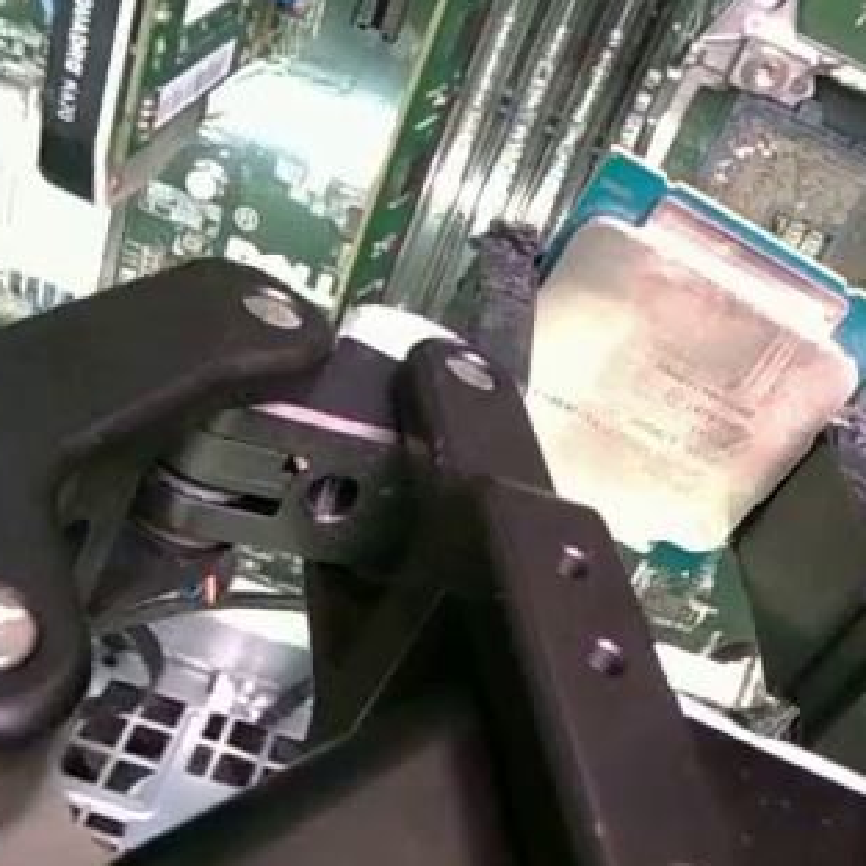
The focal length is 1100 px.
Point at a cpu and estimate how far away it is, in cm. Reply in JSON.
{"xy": [662, 441], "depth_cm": 14.9}
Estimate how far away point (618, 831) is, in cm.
6.4
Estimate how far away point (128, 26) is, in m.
0.152
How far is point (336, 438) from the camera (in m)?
0.104
